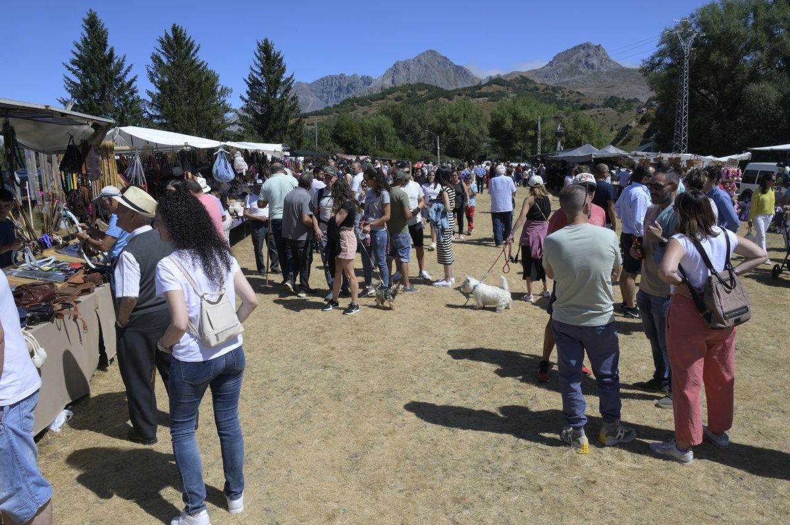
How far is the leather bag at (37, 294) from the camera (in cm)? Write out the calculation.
Edges: (13, 298), (57, 289)
Real size ≈ 36.4 cm
Size in pixels = √((57 − 13)² + (298 − 289)²) = 45 px
Focal length ≈ 520 px
Distance from the camera = focal length × real size / size in pixels = 520 × 36.4 / 45 = 420.6 cm
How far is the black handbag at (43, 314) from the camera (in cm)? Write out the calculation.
Edges: (27, 314), (55, 314)
Real size ≈ 21.8 cm
Size in pixels = 55 − 27 = 28 px
Distance from the camera = focal length × real size / size in pixels = 520 × 21.8 / 28 = 404.9 cm
